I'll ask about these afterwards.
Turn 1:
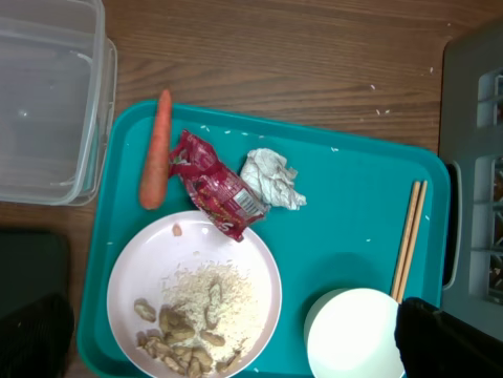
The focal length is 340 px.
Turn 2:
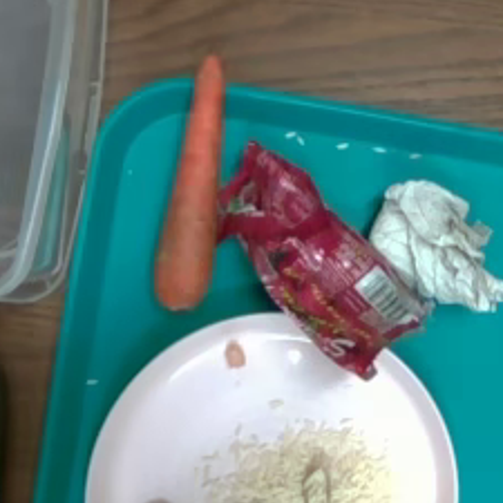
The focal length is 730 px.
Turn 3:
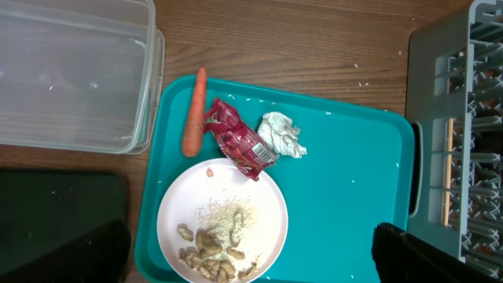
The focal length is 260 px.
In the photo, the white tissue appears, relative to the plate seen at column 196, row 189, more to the right.
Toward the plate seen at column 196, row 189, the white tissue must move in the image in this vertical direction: down.
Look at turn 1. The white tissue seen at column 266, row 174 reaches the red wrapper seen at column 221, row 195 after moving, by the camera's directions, 0.048 m left, 0.021 m down and 0.011 m forward.
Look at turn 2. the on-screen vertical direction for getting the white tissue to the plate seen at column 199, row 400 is down
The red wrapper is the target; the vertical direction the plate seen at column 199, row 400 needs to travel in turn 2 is up.
